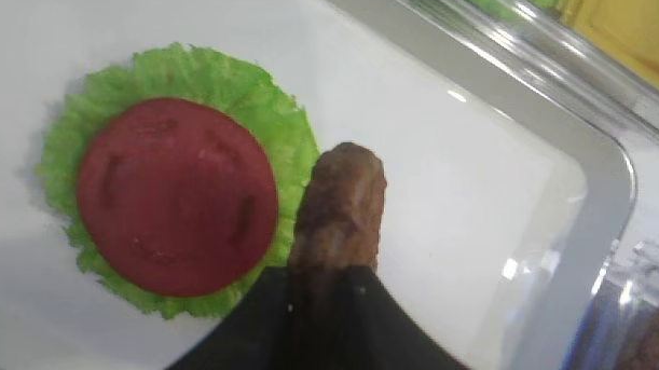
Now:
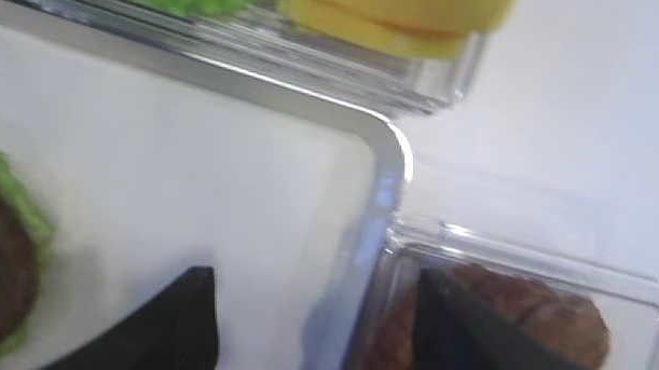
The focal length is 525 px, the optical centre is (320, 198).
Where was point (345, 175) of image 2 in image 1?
[562, 196]
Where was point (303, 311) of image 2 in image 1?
[505, 312]
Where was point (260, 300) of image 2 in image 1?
[471, 293]
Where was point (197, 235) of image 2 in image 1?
[429, 220]
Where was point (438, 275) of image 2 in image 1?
on the gripper
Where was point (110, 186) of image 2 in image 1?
hidden
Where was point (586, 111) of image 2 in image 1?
out of view
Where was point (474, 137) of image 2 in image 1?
out of view
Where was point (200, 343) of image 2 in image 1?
on the gripper
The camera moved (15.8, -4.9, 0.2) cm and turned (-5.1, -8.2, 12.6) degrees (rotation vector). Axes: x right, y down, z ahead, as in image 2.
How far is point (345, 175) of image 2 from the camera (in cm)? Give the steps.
Same point in image 1: (562, 196)
Lens distortion: small
Corrected for the turn = (562, 196) rotated by (5.1, 8.2, -12.6) degrees = (650, 81)
Disparity in x = 650 - 345 = 305 px
Pixels from centre = 650 - 320 = 330 px
Depth = (focal length * move right - pixels from centre * move ahead) / disparity = (525 * 15.8 - 330 * 0.2) / 305 = (8295 - 66) / 305 = 8229 / 305 = 27.0 cm
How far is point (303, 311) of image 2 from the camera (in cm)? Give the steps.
Same point in image 1: (505, 312)
Lens distortion: small
Corrected for the turn = (505, 312) rotated by (5.1, 8.2, -12.6) degrees = (608, 216)
Disparity in x = 608 - 303 = 305 px
Pixels from centre = 608 - 320 = 288 px
Depth = (focal length * move right - pixels from centre * move ahead) / disparity = (525 * 15.8 - 288 * 0.2) / 305 = (8295 - 57.6) / 305 = 8237.4 / 305 = 27.0 cm
